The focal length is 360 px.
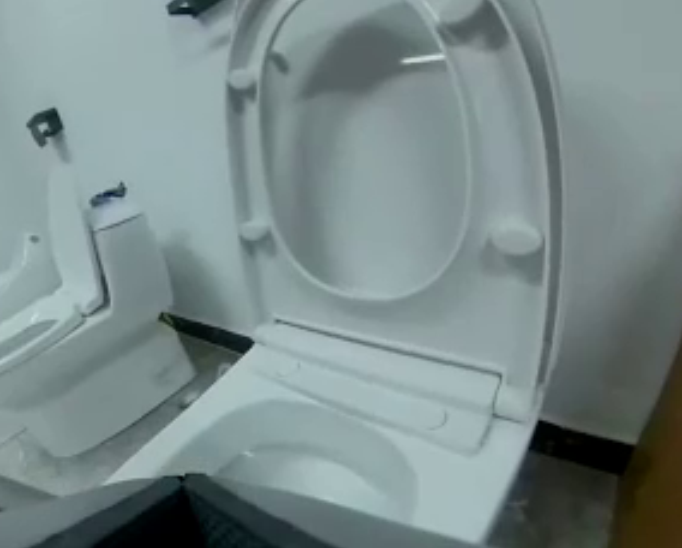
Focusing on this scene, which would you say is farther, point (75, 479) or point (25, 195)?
point (25, 195)

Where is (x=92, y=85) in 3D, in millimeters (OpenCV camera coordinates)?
(-796, -697, 986)

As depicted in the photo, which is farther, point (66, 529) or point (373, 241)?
point (373, 241)

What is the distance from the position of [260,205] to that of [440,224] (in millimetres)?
219

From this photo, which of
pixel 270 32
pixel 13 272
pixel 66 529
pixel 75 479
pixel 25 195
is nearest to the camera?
pixel 66 529

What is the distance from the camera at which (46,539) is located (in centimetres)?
4.7

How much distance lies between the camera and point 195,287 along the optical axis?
1218mm

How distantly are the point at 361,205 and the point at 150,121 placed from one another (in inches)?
32.98

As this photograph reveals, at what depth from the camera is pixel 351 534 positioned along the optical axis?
7.5 cm

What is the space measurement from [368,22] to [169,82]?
0.696 m

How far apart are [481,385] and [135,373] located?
98.5cm

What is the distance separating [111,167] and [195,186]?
485mm

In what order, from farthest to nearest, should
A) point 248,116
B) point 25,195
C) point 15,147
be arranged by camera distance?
point 25,195 > point 15,147 > point 248,116

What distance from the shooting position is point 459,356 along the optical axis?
1.317 feet

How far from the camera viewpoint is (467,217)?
0.336 meters

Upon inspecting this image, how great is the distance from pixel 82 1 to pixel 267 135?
3.399ft

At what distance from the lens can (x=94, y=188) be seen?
1.292 m

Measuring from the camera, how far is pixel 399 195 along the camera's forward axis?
0.432 m

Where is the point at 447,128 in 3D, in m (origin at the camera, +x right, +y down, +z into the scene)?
(0.114, -0.145, 0.383)

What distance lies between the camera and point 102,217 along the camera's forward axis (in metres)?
0.837

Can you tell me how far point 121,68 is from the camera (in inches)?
34.98

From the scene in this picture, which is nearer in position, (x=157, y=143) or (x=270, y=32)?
(x=270, y=32)

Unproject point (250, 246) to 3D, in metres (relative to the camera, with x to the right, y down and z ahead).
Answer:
(-0.122, -0.040, 0.498)
